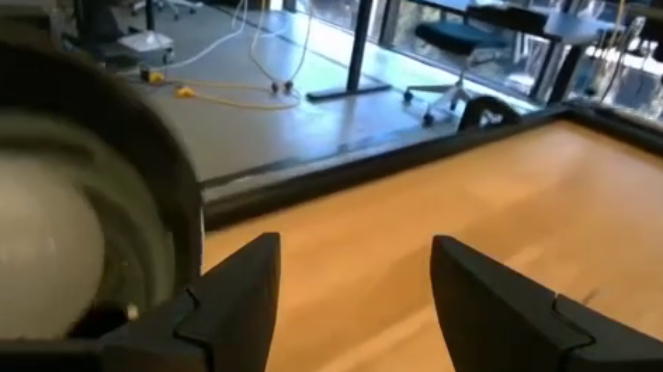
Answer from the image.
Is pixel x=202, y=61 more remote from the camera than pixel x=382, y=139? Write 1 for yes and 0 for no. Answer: 1
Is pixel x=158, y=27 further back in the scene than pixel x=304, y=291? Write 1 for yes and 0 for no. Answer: 1
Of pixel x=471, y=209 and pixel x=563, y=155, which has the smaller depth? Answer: pixel x=471, y=209
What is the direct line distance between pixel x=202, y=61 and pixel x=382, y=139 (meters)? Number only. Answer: 1.58
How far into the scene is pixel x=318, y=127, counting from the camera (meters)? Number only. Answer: 2.68
